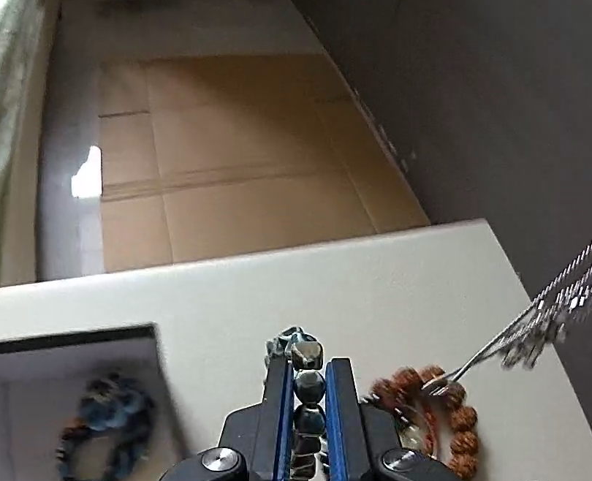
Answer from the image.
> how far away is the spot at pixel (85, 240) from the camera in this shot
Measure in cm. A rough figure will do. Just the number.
80
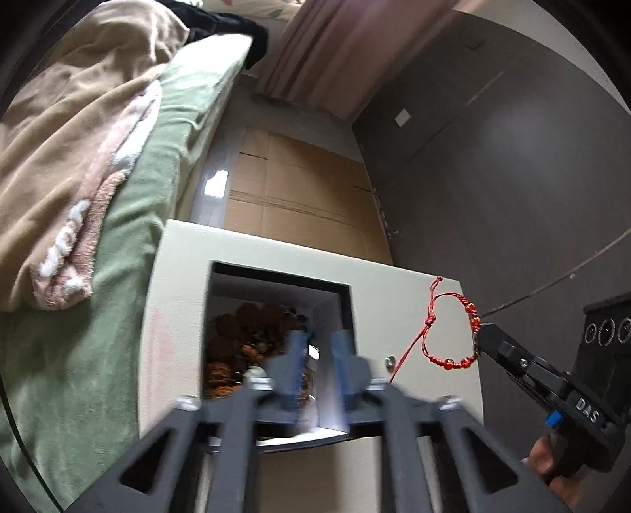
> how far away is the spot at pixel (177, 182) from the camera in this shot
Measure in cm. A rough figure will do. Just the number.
28
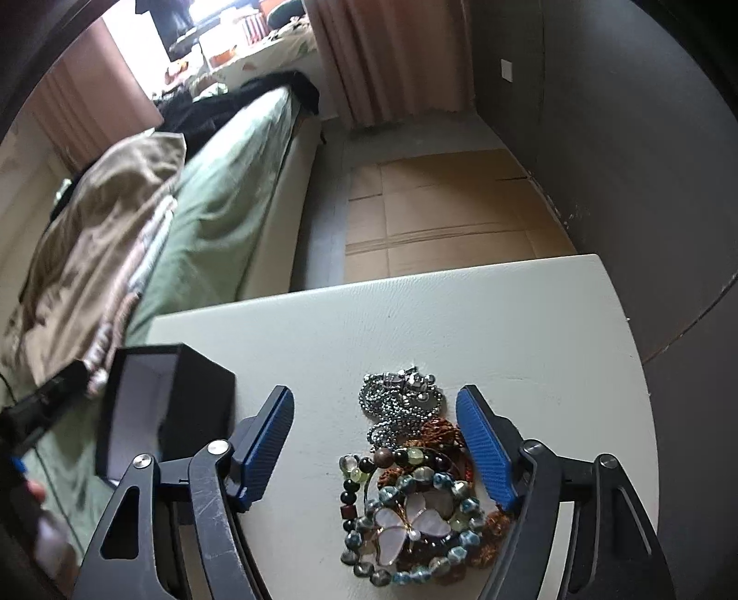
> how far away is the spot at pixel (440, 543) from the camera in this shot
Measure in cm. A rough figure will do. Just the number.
10
